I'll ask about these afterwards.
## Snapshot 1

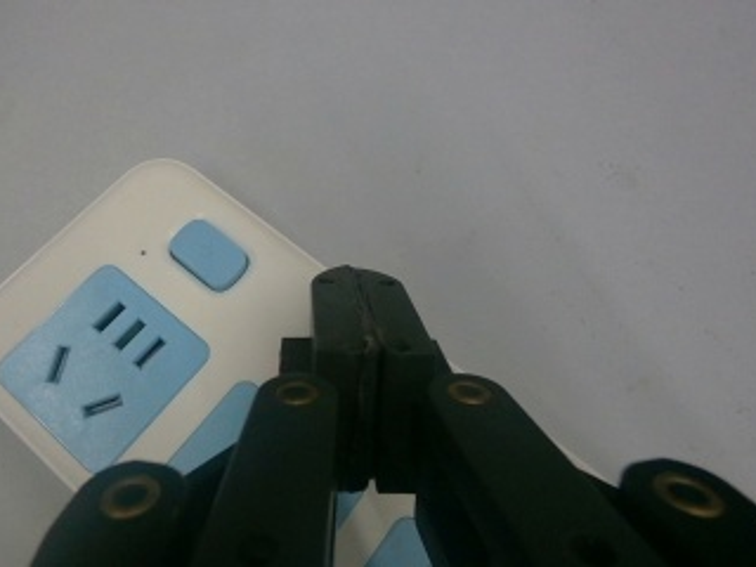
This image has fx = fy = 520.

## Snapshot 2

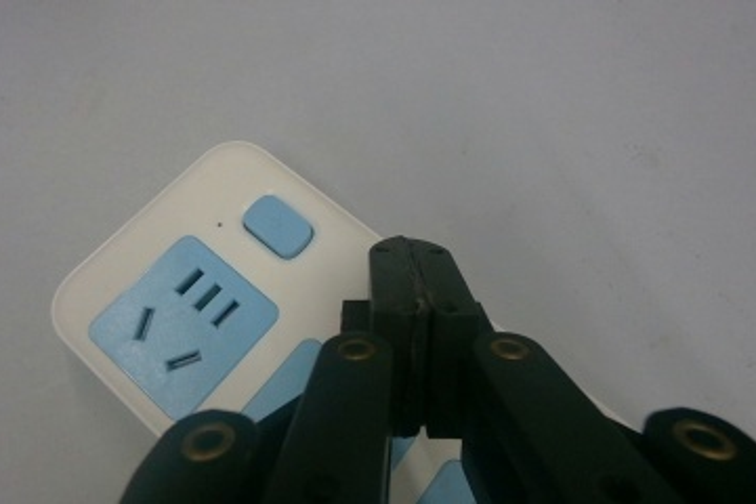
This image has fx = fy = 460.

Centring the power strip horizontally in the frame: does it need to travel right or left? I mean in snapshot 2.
Right
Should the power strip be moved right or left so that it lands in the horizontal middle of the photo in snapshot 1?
Right
